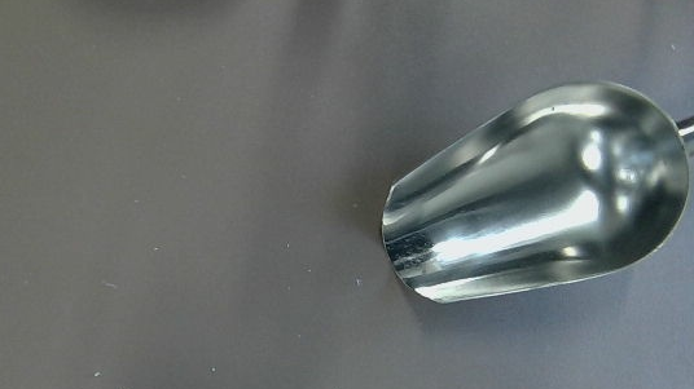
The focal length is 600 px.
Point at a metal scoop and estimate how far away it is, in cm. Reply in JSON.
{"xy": [563, 190], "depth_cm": 29.7}
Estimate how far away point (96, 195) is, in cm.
34.0
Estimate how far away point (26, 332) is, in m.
0.332
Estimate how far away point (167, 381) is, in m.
0.326
